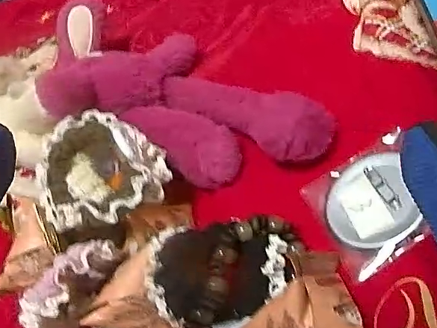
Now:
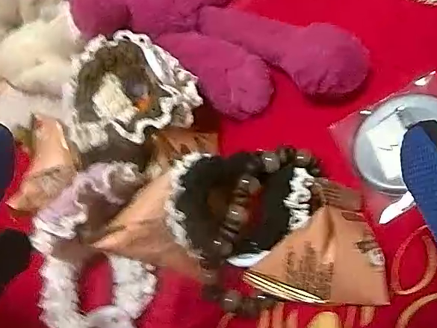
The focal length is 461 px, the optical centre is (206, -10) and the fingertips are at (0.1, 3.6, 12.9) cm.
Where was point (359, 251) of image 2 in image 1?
[336, 313]
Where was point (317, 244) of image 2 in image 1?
[294, 311]
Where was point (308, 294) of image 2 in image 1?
out of view
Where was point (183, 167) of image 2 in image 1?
[158, 243]
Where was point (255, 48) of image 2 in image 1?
[222, 117]
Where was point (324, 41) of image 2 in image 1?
[289, 107]
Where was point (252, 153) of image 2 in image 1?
[225, 223]
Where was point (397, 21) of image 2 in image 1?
[361, 80]
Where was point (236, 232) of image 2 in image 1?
[216, 302]
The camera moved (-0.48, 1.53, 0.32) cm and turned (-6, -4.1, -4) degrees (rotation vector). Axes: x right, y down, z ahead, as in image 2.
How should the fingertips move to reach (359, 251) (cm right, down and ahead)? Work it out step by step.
Match in image 1: (336, 313)
Lens distortion: too large to triangulate
Depth by eye ≈ 14.3 cm
Right of the camera ≈ 5.6 cm
Down from the camera ≈ 9.6 cm
Offset = (right, down, depth) - fingertips = (5.6, 9.6, 14.3) - (0.1, 3.6, 12.9) = (5.5, 6.0, 1.4) cm
Would the fingertips close on that exact spot? no
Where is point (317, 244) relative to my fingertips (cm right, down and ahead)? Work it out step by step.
Match in image 1: (294, 311)
Lens distortion: too large to triangulate
Depth by eye ≈ 14.3 cm
Right of the camera ≈ 3.9 cm
Down from the camera ≈ 9.1 cm
Offset = (right, down, depth) - fingertips = (3.9, 9.1, 14.3) - (0.1, 3.6, 12.9) = (3.8, 5.5, 1.4) cm
Would the fingertips close on that exact spot? no
